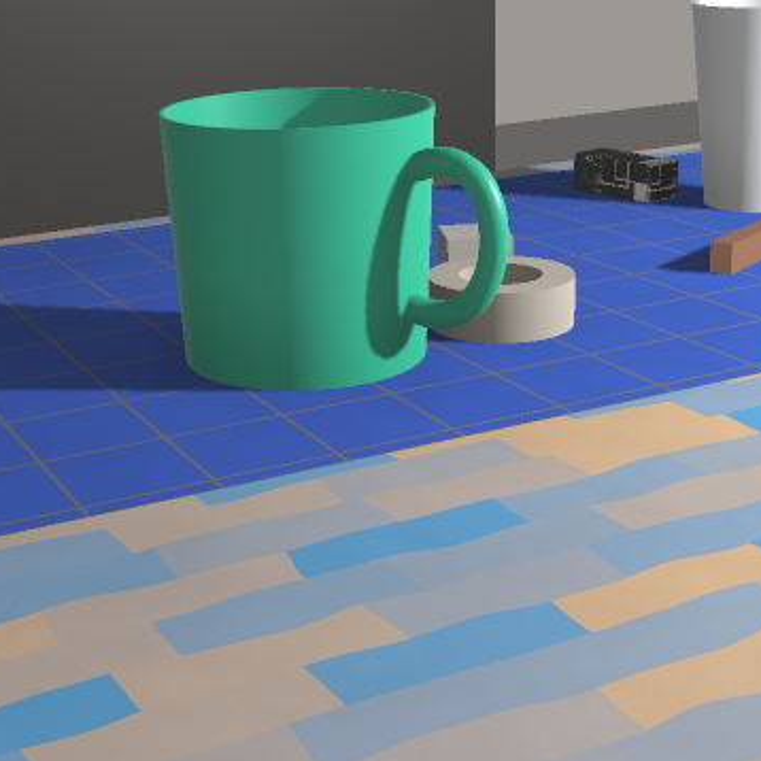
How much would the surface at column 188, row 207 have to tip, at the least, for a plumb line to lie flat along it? 3°
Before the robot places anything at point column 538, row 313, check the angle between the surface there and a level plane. 90°
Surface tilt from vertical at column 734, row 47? 6°
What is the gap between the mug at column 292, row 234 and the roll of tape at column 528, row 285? 0.8 centimetres
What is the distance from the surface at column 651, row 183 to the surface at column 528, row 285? 24.1 centimetres
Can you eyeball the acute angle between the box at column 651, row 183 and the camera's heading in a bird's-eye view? 39°
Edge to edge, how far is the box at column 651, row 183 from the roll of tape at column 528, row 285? 19.8 centimetres
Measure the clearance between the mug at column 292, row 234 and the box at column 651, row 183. 24.6 centimetres
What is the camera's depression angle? 19°
